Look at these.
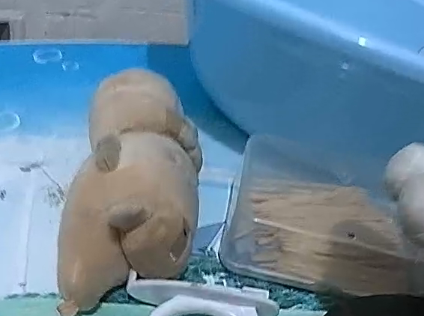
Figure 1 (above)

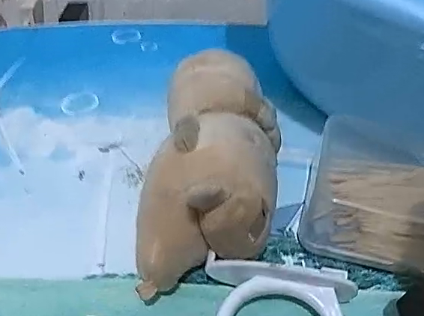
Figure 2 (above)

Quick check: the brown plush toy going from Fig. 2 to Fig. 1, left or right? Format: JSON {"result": "left"}
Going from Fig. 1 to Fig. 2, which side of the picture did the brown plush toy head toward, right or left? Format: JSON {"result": "right"}
